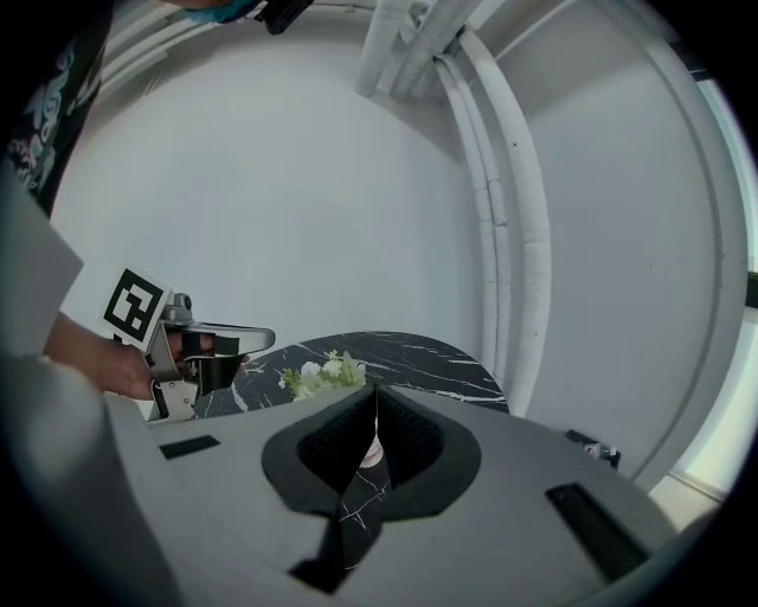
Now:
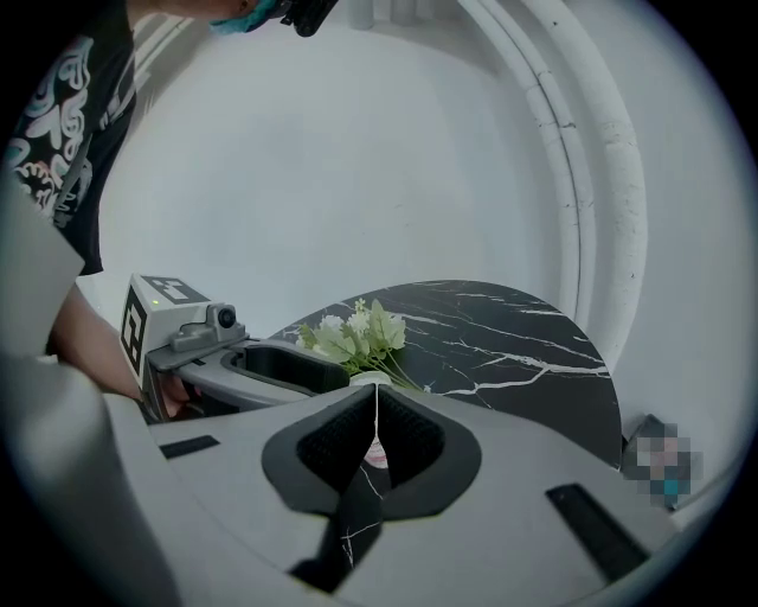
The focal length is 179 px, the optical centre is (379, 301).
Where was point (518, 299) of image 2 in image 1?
[447, 351]
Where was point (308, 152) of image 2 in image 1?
[289, 201]
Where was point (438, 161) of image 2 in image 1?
[397, 233]
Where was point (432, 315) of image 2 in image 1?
[384, 362]
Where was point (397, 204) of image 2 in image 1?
[358, 264]
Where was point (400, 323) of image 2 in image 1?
[363, 368]
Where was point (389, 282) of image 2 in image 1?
[344, 329]
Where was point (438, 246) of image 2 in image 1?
[388, 302]
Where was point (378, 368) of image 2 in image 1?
hidden
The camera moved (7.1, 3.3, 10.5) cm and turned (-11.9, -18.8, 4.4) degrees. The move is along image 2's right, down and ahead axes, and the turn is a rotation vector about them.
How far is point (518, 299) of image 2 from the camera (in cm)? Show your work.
In image 1: (447, 351)
Lens distortion: too large to triangulate
Depth ≈ 32.4 cm
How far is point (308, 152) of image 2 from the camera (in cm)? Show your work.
In image 1: (289, 201)
Lens distortion: too large to triangulate
Depth ≈ 53.5 cm
